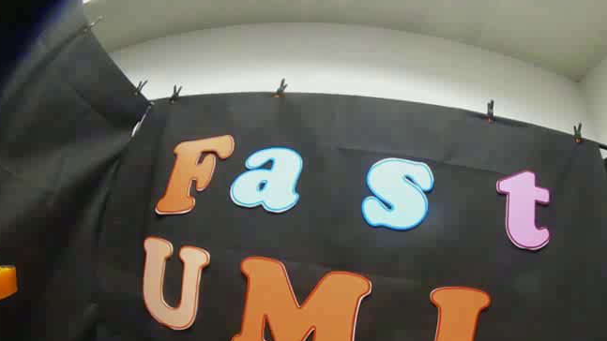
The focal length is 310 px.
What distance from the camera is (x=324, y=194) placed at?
0.84 m

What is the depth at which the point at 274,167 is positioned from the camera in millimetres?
927

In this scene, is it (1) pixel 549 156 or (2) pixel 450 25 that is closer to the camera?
(1) pixel 549 156

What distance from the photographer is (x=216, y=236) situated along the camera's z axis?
2.837ft

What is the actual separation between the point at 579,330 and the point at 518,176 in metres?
0.57

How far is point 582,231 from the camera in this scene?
1.978 ft

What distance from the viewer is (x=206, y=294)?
0.78 metres

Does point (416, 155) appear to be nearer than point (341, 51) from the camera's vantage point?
Yes

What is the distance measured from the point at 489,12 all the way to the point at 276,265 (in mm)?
2379

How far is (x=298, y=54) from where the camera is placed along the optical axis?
2020 millimetres

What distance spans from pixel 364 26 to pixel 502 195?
6.585 feet

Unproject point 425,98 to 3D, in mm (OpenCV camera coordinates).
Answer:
(698, -523, 1691)

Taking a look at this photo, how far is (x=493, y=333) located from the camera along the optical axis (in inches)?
20.47

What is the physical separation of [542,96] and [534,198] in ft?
5.07

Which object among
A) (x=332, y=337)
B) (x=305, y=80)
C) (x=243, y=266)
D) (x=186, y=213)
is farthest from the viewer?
(x=305, y=80)

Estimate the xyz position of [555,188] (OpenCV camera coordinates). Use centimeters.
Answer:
(78.7, 2.7, 71.0)

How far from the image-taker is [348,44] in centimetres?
203.3

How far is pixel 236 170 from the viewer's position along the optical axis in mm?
967

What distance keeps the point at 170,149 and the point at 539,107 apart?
217.9 cm

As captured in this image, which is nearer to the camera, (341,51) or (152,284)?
(152,284)

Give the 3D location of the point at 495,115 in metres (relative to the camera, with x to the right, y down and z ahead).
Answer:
(0.698, -0.275, 0.965)

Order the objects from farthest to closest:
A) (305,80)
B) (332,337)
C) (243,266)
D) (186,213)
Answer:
(305,80) → (186,213) → (243,266) → (332,337)

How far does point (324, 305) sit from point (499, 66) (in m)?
2.22
